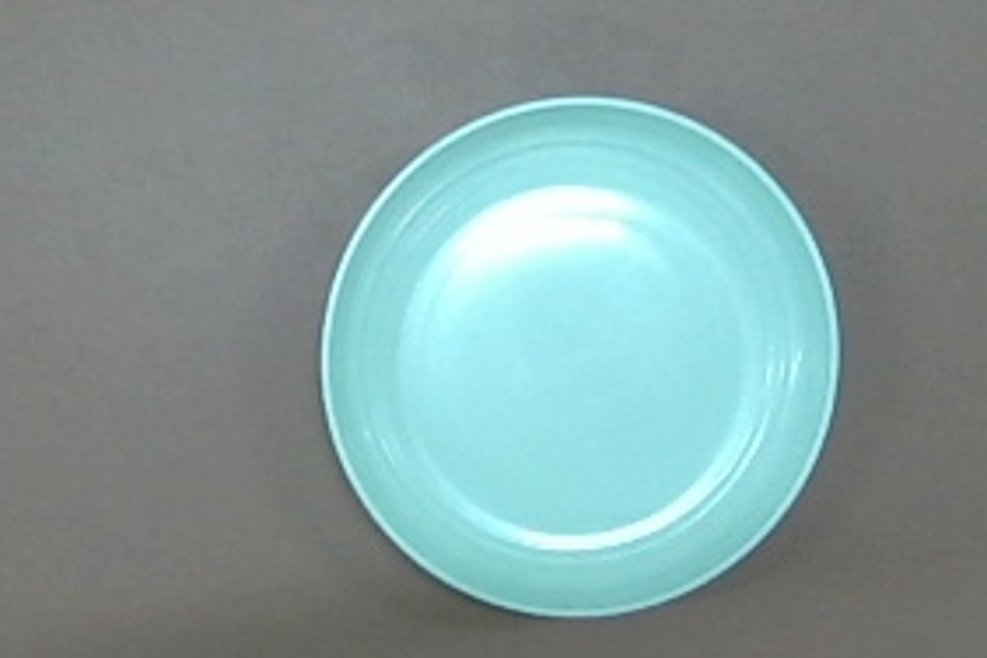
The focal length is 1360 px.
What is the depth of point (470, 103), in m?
0.528
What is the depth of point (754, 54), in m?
0.524
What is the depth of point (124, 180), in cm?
53.3
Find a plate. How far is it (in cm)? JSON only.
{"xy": [586, 313], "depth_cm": 53.3}
